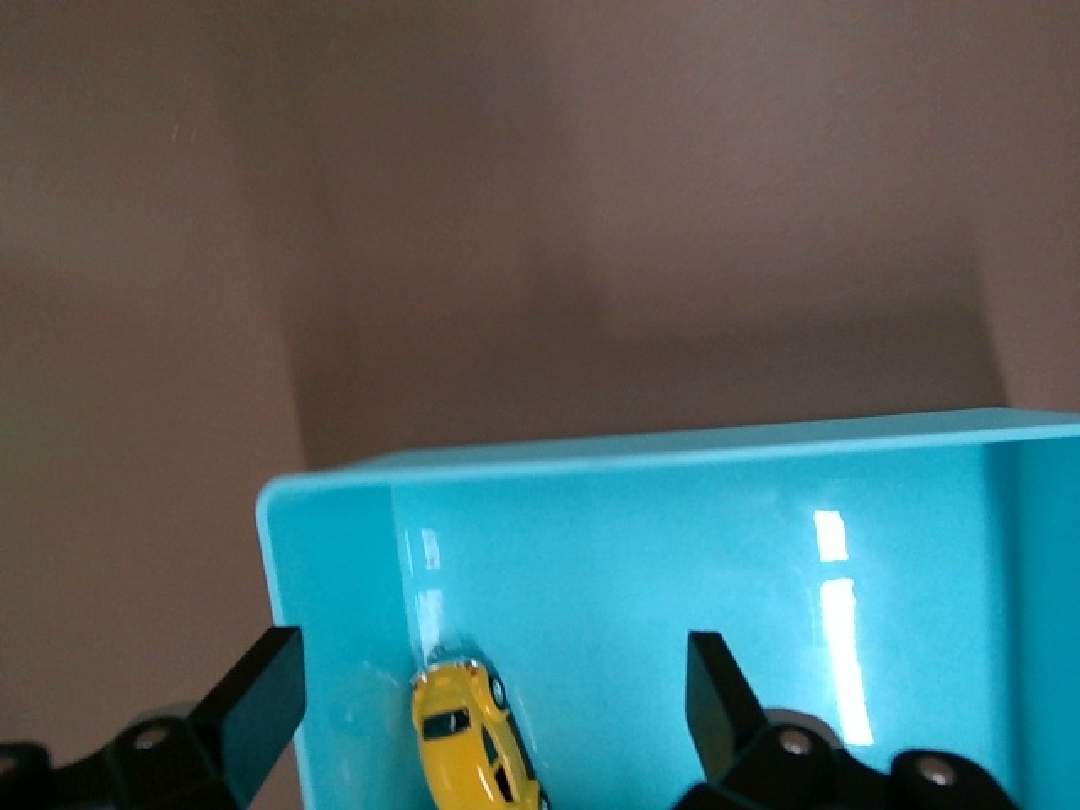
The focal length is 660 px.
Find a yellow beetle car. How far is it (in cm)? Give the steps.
Pixel: (475, 756)
Edge pixels: (421, 759), (515, 728)
Size in pixels = sqrt((515 - 421)**2 + (759 - 728)**2) = 99 px
Actual size ~ 4.9 cm
Distance = focal length * actual size / size in pixels = 660 * 4.9 / 99 = 32.7 cm
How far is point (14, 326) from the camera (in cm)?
36.5
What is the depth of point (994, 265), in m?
0.285
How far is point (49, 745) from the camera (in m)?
0.396
